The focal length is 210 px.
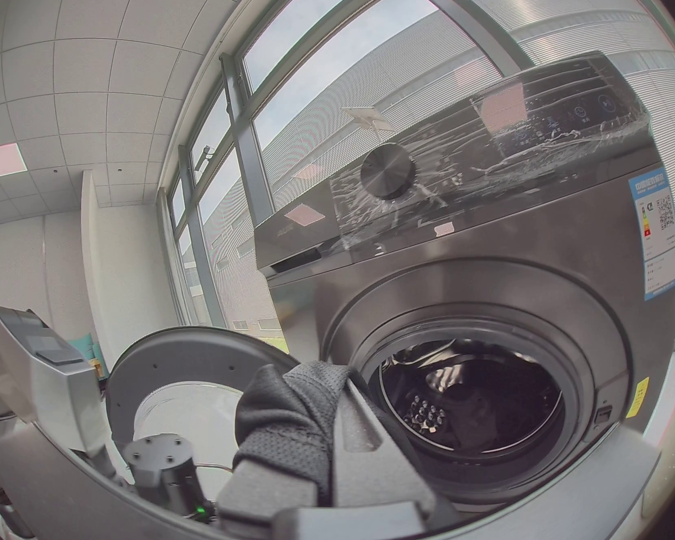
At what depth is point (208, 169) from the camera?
6.121 ft

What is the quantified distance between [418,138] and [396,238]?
0.365 ft

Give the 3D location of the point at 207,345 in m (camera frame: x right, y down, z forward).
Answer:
(-0.194, 0.117, 0.276)

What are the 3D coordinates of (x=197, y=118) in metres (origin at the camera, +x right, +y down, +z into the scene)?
(-1.735, -1.911, 1.913)

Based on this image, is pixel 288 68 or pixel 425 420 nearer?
pixel 425 420

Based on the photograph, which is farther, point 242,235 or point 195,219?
point 195,219

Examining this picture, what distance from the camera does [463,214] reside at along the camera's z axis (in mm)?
180

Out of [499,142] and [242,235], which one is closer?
[499,142]

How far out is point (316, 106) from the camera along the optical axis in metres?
1.024

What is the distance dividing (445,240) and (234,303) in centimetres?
221.6

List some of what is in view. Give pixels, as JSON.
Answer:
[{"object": "cloth", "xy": [286, 419]}]

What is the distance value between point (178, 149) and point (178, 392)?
3359mm

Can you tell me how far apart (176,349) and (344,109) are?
1.165 metres

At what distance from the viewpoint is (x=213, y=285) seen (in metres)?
2.287

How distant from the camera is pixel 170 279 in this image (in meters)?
2.925

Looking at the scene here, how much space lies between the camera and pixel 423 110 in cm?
69.9

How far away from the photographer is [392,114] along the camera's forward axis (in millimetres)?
783

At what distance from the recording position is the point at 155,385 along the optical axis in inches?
9.62
